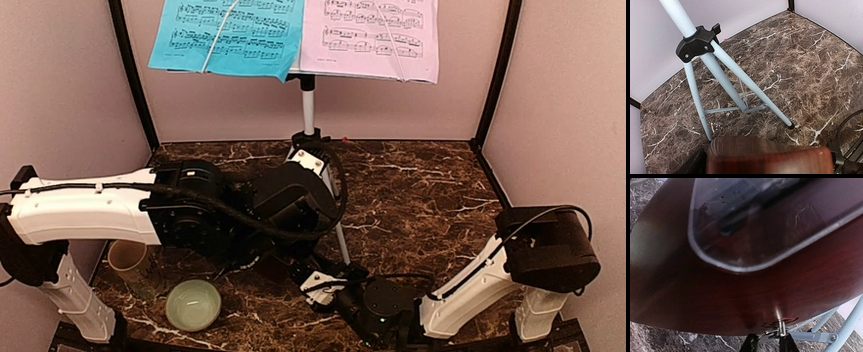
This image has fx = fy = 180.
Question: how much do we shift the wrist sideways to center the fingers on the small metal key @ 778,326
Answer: Right 0.5 centimetres

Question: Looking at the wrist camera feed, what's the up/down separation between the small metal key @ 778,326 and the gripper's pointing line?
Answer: Up 1.6 centimetres

